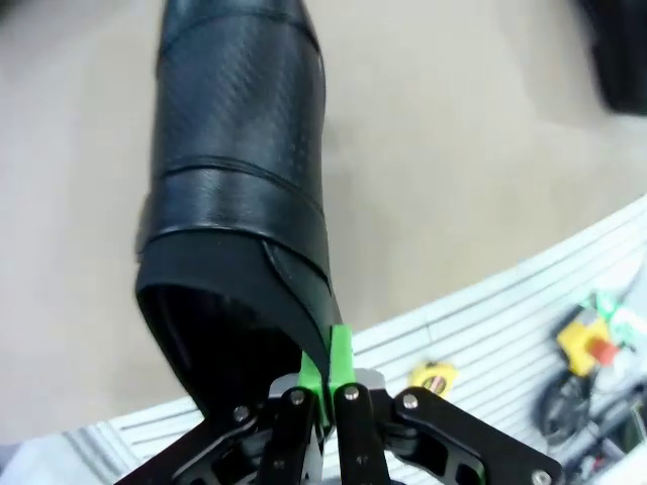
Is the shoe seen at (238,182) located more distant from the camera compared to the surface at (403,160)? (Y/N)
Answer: N
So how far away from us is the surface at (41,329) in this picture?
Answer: Roughly 252 mm.
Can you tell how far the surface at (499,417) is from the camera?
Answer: 522 mm or so.
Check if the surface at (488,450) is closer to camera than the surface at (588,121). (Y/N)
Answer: Y
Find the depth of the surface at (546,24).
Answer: Around 244 mm.
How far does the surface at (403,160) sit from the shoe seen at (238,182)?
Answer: Just about 178 mm.
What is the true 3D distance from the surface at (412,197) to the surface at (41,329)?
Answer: It comes to 337 mm.
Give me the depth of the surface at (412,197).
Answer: Somewhere near 268 mm.
